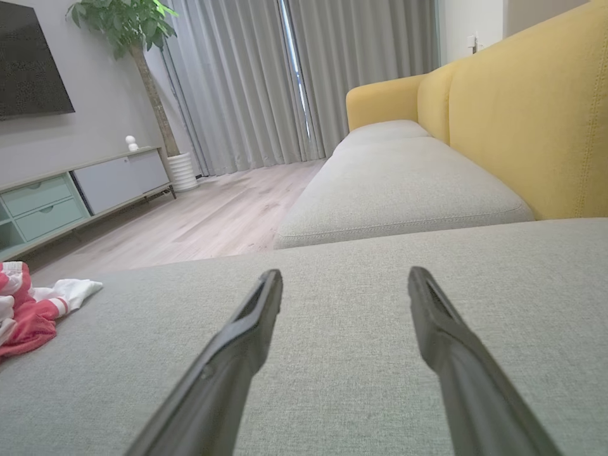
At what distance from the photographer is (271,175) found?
3.345m

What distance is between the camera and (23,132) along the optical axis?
2.296 meters

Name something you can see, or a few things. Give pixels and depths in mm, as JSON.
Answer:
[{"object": "potted plant", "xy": [125, 25], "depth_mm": 2909}, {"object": "TV cabinet", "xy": [49, 196], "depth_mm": 2072}]

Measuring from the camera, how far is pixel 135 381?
27.5 centimetres

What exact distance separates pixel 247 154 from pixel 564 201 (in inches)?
147.62

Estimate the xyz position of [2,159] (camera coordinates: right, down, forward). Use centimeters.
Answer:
(-190.5, -42.9, 215.3)

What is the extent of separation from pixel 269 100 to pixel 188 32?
108.3cm

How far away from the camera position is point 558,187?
0.530 m

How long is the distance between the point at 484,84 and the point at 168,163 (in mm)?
2897

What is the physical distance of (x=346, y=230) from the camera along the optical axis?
0.634 meters

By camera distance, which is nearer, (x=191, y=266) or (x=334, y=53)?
(x=191, y=266)

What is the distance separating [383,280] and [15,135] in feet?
9.303

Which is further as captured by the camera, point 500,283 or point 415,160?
point 415,160

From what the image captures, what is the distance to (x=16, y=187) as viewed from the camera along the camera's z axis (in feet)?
6.177

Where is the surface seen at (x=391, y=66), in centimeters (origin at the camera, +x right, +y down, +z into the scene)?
(91.5, -168.9, 330.8)

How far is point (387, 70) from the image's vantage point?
3325 millimetres

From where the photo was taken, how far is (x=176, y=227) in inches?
87.33

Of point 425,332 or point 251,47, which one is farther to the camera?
point 251,47
